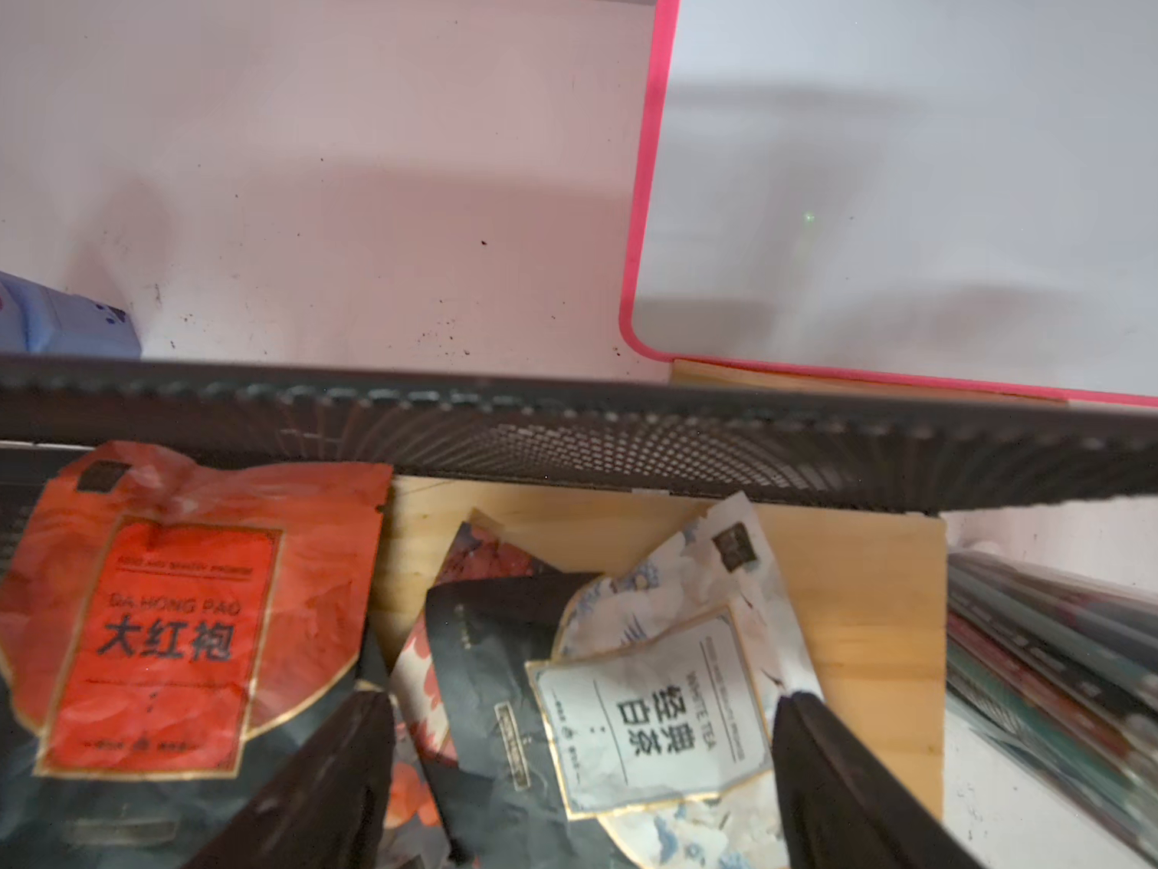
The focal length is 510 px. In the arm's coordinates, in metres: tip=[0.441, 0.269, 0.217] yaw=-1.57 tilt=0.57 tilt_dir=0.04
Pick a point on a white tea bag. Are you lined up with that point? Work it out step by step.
White tea bag: pixel (662, 719)
Where the gripper would land: (604, 683)
Gap right in the image ≈ 0.013 m
Gap up in the image ≈ -0.007 m
Image right, in the arm's axes = (cos(yaw), sin(yaw)) = (cos(-1.57), sin(-1.57)) = (0.001, -1.000)
Image up, in the arm's axes = (-sin(yaw), cos(yaw)) = (1.000, 0.001)
Move = gap right × image right + gap up × image up = 0.013 × (0.001, -1.000) + (-0.007) × (1.000, 0.001) = (-0.007, -0.013) m
Target = tip + move = (0.441, 0.269) + (-0.007, -0.013) = (0.434, 0.256) m
Length of the move = √((-0.007)² + (-0.013)²) = 0.015 m
Lined up (within 0.02 m)? 0.015 < 0.02, so yes
